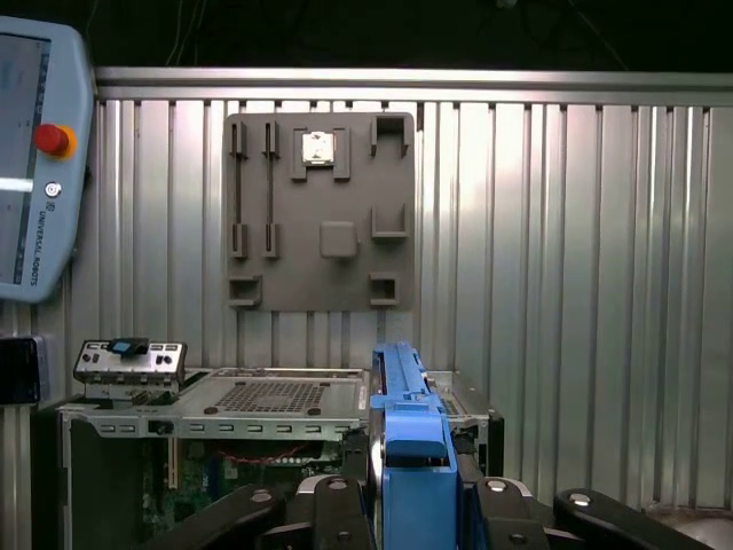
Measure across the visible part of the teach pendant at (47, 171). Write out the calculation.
True span ~ 28.8 cm
Opposite edges: (47, 23), (47, 297)
Span in the image = 297 - 23 = 274 px
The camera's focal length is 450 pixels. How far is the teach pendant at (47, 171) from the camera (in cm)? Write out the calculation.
Depth = focal length * true span / span in the image = 450 * 28.8 / 274 = 47.3 cm
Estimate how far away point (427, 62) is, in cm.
130.9
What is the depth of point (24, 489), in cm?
52.2
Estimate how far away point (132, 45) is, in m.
1.32
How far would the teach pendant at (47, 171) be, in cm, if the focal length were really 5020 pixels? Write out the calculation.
Depth = focal length * true span / span in the image = 5020 * 28.8 / 274 = 527.6 cm
